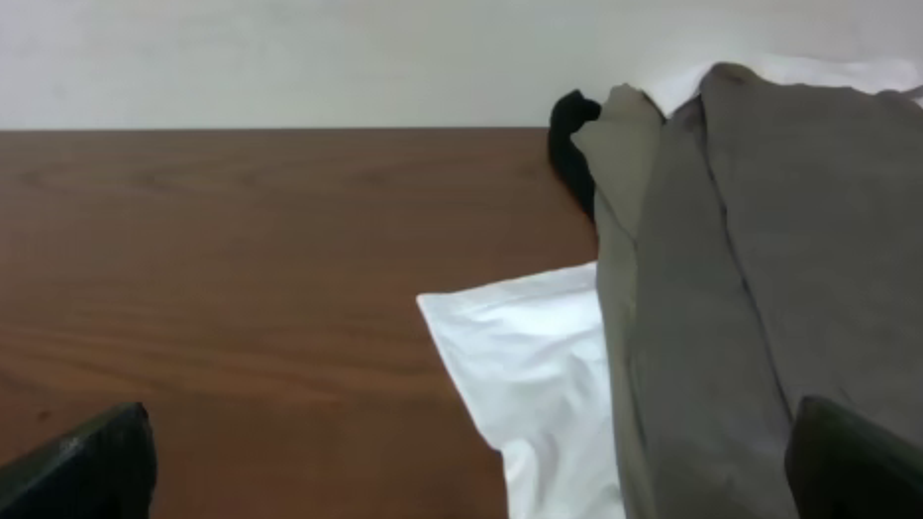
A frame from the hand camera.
Prompt: With 200 mm more along my pointing direction, would I still be short of the grey garment at pixel (874, 236)? Return a boolean.
Response: true

Prompt: Camera view: the grey garment at pixel (874, 236) left or right of the gripper?
Response: right

